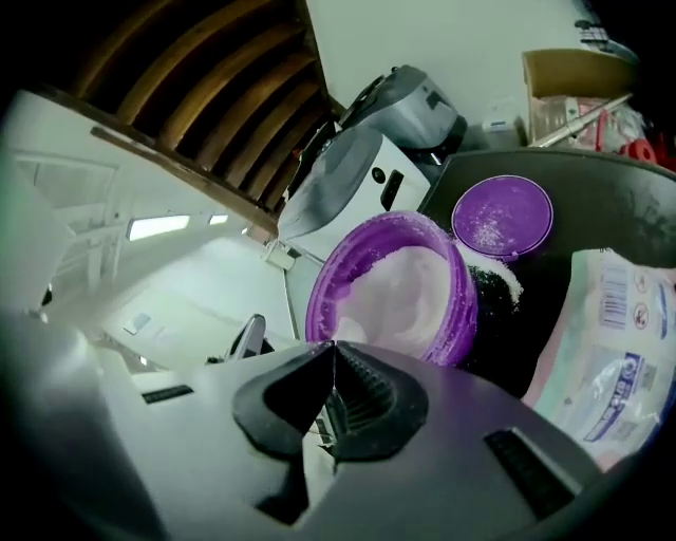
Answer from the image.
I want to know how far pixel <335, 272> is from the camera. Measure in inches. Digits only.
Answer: 8.4
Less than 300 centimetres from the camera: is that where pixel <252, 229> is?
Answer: No.
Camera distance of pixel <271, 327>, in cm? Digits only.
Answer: 210.2
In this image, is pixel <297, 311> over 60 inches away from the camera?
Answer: Yes.
